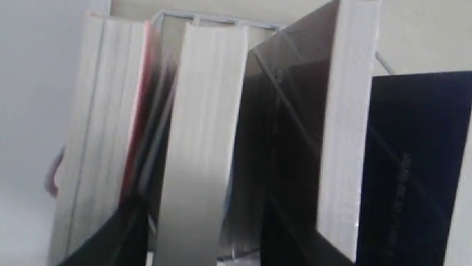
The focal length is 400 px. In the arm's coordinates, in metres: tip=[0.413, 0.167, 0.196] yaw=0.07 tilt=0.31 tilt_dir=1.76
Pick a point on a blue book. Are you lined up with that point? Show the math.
Blue book: at (420, 111)
Going straight down, the gripper lands at: (207, 224)
Offset right in the image ~ 0.068 m
Offset up in the image ~ 0.035 m
Image right, in the arm's axes = (cos(yaw), sin(yaw)) = (cos(0.07), sin(0.07)) = (0.998, 0.070)
Image up, in the arm's axes = (-sin(yaw), cos(yaw)) = (-0.070, 0.998)
Move = offset right * image right + offset up * image up = 0.068 * (0.998, 0.070) + 0.035 * (-0.070, 0.998) = (0.065, 0.040) m
Goal = tip + move = (0.413, 0.167) + (0.065, 0.040) = (0.478, 0.207) m
Distance to move = sqrt(0.065**2 + 0.040**2) = 0.076 m
Lined up (within 0.02 m)? 0.076 >= 0.02, so no
